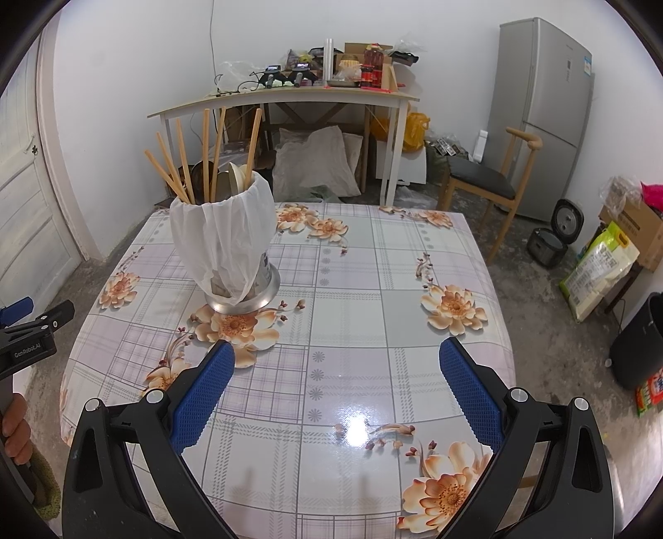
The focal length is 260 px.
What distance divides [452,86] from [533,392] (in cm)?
216.6

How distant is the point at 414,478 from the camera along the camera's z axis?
183mm

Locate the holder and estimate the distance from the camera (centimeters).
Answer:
[264, 290], 35.1 centimeters

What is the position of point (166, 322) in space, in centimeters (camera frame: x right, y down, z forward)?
(-25.3, 7.3, 30.7)

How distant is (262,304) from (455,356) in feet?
0.970

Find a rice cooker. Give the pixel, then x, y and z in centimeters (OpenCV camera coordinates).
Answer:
(547, 245), at (123.8, -16.3, 112.9)

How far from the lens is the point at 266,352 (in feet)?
0.960

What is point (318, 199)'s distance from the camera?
3.645 feet

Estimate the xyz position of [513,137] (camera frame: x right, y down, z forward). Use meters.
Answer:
(0.938, -0.724, 0.988)

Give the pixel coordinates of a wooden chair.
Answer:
(485,183)

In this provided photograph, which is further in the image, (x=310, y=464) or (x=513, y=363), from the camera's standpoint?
(x=513, y=363)

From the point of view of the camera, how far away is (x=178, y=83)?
4.246ft

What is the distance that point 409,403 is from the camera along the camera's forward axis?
25.0 centimetres

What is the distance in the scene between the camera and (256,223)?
0.870 ft

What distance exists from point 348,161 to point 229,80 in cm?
89.4

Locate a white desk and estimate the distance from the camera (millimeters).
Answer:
[286,98], 778 millimeters

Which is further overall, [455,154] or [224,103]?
[455,154]

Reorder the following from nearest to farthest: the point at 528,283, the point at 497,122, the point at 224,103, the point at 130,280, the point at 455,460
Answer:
1. the point at 455,460
2. the point at 130,280
3. the point at 224,103
4. the point at 528,283
5. the point at 497,122

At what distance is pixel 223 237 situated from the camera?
246mm

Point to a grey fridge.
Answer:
(542, 111)

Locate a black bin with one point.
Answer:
(640,340)

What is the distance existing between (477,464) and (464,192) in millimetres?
2076

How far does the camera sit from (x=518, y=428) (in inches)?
1.87
